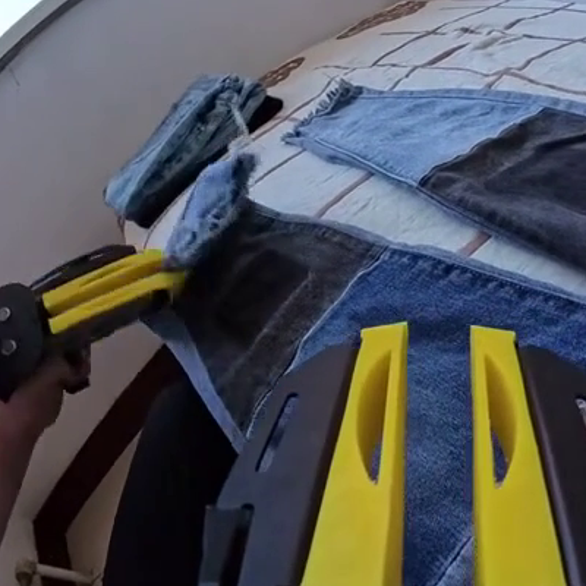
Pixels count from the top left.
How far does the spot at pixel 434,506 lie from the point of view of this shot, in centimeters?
19.5 cm
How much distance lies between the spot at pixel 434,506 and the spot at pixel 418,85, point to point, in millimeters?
592 mm
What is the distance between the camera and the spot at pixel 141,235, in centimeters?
79.3 cm
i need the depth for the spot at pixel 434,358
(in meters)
0.250 m
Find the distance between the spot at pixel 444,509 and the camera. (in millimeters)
190 mm
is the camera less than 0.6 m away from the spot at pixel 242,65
no
